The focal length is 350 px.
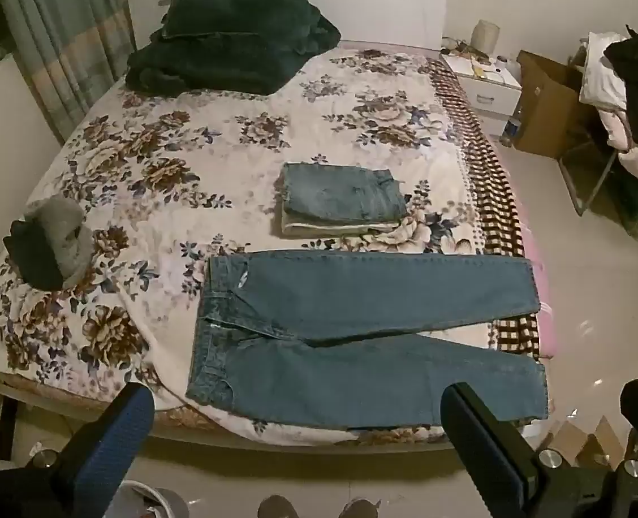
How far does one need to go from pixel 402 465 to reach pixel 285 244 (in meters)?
0.799

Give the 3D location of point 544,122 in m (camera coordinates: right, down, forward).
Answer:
(1.382, -0.849, 1.671)

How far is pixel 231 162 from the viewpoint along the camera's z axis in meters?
1.013

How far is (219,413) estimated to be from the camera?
645 mm

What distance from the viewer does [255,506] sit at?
2.841ft

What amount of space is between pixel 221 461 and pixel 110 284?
25.57 inches

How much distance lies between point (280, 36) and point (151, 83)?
60.1cm

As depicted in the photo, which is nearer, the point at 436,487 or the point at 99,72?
the point at 436,487

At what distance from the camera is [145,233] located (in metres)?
0.859

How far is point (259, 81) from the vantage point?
1221mm

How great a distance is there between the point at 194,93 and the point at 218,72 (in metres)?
0.137

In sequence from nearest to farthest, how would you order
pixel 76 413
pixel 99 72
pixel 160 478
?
pixel 76 413
pixel 160 478
pixel 99 72

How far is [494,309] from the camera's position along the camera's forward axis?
753mm

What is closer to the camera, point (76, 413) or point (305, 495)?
point (76, 413)

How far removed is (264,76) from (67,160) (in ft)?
2.760

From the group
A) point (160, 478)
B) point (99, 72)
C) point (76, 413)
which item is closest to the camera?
point (76, 413)

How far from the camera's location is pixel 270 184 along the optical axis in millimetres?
961

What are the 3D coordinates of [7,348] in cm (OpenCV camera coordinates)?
(-88.0, 23.8, 66.2)

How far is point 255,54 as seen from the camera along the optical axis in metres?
1.240

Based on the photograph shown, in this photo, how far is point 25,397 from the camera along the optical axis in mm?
684

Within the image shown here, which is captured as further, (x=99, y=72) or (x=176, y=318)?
(x=99, y=72)

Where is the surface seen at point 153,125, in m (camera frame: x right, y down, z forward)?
(-0.608, -0.511, 1.129)

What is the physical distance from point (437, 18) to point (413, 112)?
91.6cm
